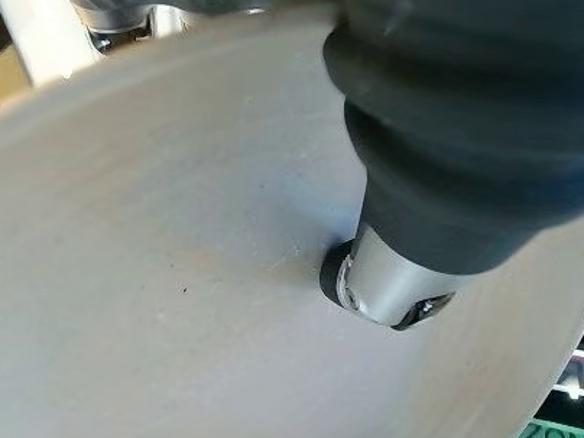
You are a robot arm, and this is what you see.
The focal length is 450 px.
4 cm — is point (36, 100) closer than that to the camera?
No
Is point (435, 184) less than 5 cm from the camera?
No
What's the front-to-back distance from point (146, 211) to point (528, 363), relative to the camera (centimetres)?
~7.6 cm
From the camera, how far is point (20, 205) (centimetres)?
~11.1 cm
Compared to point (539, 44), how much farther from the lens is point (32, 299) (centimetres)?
~7.1 cm
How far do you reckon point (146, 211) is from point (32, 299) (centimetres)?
~4.6 cm
